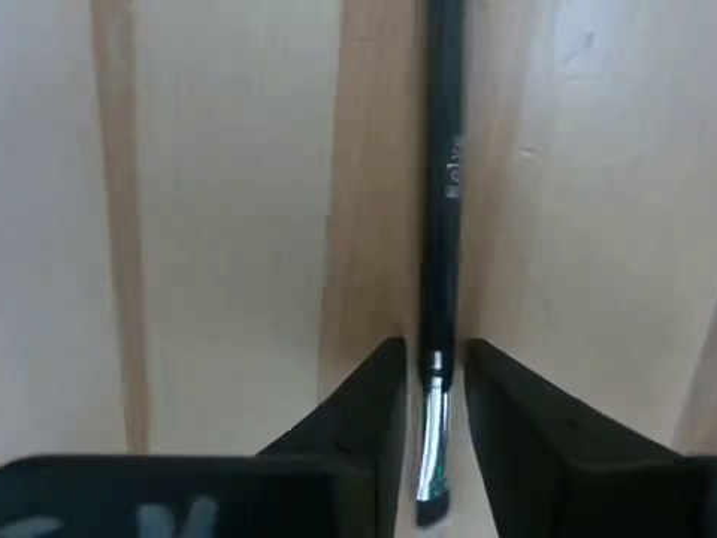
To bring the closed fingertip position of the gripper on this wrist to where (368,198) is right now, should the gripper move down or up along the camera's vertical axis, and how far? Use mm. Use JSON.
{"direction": "up", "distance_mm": 33}

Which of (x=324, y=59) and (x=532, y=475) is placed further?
(x=324, y=59)

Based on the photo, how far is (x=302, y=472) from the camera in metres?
0.035

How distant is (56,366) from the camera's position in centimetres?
10.6

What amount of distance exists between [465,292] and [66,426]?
0.305ft

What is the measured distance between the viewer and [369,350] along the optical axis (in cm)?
10.5

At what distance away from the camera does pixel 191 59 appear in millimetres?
87

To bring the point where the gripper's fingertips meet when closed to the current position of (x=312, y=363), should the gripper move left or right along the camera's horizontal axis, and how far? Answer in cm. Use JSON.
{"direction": "left", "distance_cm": 2.7}

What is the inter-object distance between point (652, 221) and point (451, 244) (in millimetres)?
42

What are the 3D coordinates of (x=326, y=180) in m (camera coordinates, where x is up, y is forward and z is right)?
(0.017, 0.094, -0.006)

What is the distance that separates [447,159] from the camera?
90mm

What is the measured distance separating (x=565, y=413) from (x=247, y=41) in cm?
8.0

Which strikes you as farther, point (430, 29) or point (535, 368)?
point (535, 368)

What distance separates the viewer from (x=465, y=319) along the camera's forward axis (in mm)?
103

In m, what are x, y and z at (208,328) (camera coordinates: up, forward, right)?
(-0.012, 0.104, -0.031)

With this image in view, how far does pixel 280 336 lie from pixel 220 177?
0.035m

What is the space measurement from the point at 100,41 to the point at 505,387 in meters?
0.091

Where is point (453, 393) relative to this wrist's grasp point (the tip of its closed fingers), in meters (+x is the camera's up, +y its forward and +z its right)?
(-0.009, 0.000, 0.004)

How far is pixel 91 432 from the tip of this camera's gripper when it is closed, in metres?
0.079

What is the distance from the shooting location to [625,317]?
0.103 metres

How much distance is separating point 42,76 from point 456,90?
0.073m

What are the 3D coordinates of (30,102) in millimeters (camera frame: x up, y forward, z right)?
(30, 90, -58)

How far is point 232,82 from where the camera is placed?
0.291 feet

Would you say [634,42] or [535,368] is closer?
[634,42]

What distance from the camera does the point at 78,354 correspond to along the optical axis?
4.15 inches
